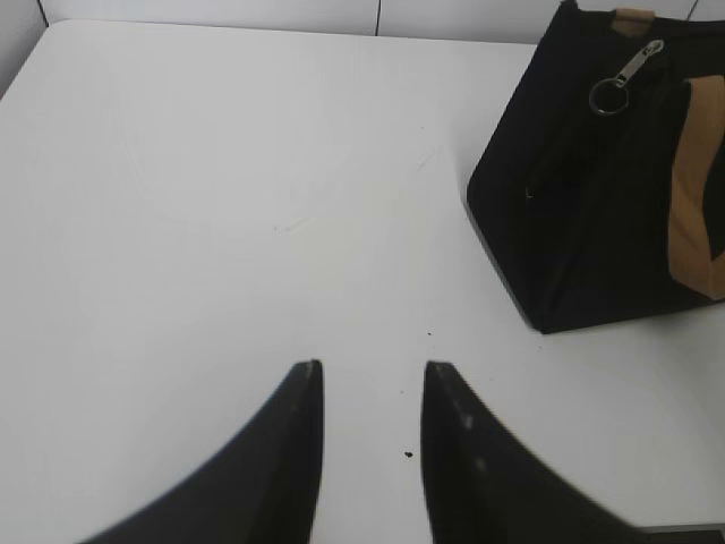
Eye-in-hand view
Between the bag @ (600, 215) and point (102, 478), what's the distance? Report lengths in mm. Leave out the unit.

299

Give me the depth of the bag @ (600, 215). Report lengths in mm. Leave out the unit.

313

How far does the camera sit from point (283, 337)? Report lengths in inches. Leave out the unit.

13.9

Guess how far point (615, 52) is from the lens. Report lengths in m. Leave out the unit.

0.286

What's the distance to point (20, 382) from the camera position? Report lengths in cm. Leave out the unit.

31.8

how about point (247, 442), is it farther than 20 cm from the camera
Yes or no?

no

